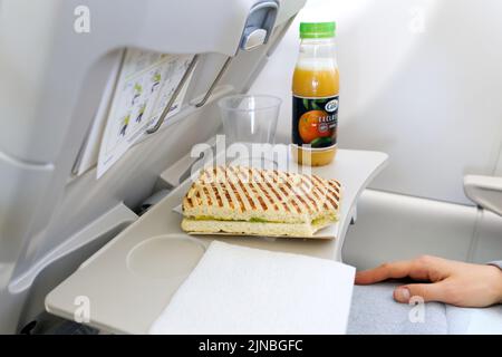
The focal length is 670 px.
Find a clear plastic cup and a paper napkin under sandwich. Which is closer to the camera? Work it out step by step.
Clear plastic cup: at (250, 118), depth: about 82.3 cm
Paper napkin under sandwich: at (259, 295), depth: about 60.9 cm
Depths: 60.9 < 82.3
Closer: paper napkin under sandwich
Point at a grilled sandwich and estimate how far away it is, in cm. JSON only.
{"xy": [259, 202], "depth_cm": 68.7}
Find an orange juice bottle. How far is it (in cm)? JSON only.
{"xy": [316, 95], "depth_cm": 78.0}
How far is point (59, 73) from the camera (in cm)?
49.1
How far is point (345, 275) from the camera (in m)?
0.629
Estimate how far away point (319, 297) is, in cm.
60.5
